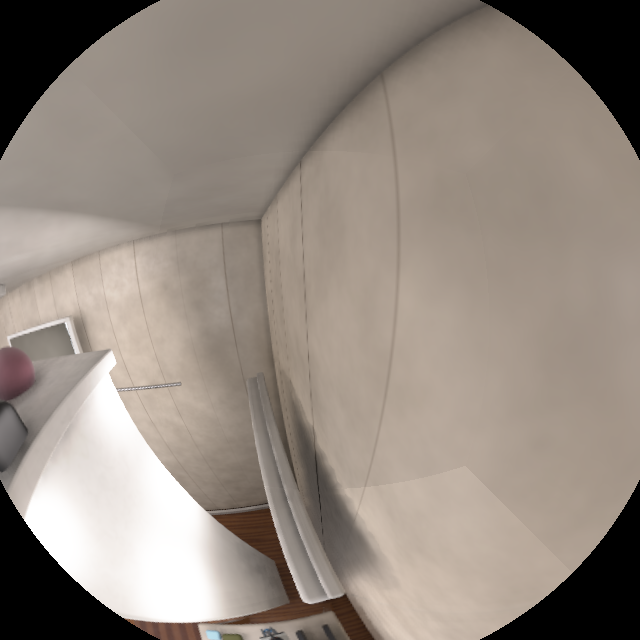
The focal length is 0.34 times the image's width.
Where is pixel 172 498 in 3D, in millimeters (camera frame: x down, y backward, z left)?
(541, -380, 447)

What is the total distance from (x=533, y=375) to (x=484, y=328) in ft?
0.12

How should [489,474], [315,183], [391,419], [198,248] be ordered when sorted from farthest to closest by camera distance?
[198,248], [315,183], [391,419], [489,474]

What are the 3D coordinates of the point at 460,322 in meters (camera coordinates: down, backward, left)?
(0.001, -0.103, -0.078)

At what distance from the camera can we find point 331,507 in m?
0.48

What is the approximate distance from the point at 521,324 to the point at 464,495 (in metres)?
0.12

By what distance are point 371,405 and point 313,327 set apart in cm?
18.9

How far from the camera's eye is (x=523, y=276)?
0.06m

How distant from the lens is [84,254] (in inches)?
23.68

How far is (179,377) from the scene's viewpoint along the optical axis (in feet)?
3.45

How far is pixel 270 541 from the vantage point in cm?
125.8

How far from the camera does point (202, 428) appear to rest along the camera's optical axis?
119.7 centimetres

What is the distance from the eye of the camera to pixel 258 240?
100.6cm

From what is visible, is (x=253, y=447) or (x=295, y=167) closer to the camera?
(x=295, y=167)

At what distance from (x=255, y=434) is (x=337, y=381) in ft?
1.34

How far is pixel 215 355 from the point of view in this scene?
110.0 centimetres

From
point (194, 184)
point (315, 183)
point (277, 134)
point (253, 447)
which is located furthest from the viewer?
point (253, 447)

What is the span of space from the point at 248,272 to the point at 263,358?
0.50 m

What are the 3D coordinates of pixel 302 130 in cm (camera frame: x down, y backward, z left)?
(-24.5, -20.2, 2.3)

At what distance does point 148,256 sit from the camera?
0.81 metres

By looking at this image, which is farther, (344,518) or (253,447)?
(253,447)

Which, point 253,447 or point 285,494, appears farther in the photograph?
point 253,447

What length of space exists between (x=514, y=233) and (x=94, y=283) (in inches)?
58.60
